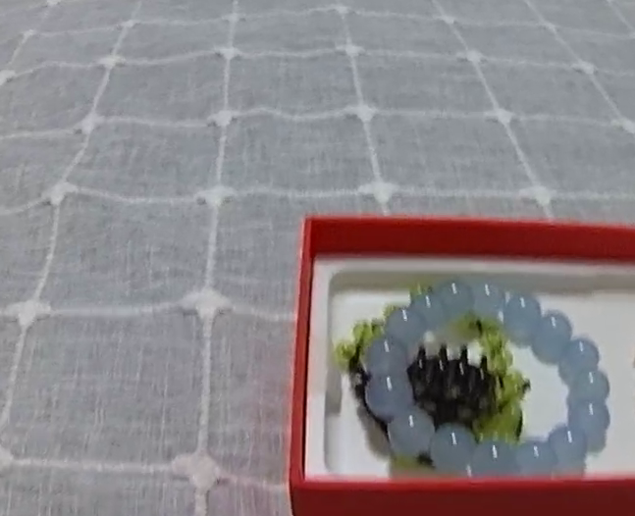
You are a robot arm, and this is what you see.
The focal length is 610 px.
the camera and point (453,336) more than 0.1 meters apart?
yes

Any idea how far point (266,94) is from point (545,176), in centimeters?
15.9 centimeters

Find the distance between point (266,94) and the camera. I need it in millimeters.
394 millimeters

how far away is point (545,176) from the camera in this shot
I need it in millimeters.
343 millimeters

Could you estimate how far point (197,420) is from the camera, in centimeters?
23.7 centimeters

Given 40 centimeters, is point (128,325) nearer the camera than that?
yes

